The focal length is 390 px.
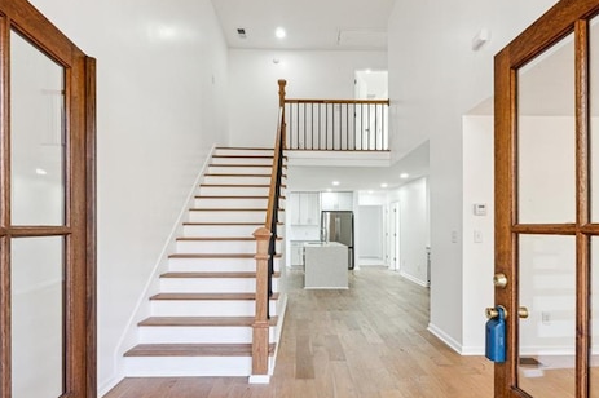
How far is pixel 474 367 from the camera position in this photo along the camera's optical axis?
3012mm

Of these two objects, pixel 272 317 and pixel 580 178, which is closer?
pixel 580 178

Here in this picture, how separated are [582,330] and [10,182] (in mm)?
1385

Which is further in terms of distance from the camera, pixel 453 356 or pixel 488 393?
pixel 453 356

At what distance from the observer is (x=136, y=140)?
10.9 feet

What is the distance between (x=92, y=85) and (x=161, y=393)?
2.17 metres

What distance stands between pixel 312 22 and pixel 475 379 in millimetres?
6190

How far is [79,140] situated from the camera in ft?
4.10

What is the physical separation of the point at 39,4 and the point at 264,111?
6383 millimetres

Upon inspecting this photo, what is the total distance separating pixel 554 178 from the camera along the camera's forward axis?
3.59 ft

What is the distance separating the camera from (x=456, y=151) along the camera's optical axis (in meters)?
3.60

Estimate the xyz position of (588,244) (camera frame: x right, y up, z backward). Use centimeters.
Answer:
(68, -11, -88)

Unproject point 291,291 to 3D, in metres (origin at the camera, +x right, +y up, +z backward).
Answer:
(-0.13, -1.70, -7.02)

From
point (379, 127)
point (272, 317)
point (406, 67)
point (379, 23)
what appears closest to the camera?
point (272, 317)

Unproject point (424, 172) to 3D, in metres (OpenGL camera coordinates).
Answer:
(2.33, 0.47, -7.20)

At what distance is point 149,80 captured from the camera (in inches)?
144

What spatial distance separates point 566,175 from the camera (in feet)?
3.27

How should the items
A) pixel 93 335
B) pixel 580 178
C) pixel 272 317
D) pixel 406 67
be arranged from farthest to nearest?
pixel 406 67, pixel 272 317, pixel 93 335, pixel 580 178

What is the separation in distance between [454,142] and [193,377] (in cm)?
302

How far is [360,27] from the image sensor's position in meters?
7.06

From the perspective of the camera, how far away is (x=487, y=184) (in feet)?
11.3

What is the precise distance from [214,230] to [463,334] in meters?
2.88

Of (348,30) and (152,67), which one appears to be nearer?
(152,67)
